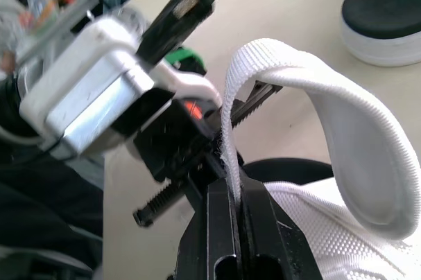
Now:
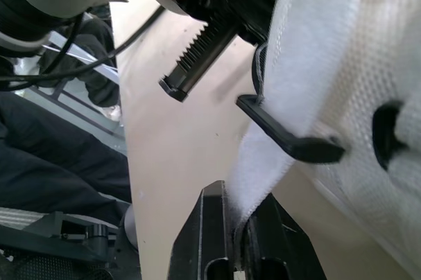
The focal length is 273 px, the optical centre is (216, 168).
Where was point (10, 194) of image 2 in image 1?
out of view
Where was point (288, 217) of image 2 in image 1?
on the gripper
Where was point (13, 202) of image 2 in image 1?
out of view
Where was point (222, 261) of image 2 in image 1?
on the gripper
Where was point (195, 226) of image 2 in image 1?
on the gripper
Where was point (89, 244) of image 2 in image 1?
out of view
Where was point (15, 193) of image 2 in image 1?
out of view
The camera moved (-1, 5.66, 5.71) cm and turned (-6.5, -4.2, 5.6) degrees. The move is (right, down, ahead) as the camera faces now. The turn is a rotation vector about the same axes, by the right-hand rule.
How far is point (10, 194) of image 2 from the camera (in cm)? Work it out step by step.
In image 1: out of view, so can't triangulate
Estimated depth: about 60.6 cm
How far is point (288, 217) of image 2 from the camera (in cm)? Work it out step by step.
In image 1: it moves with the camera, so can't triangulate
Estimated depth: about 7.1 cm
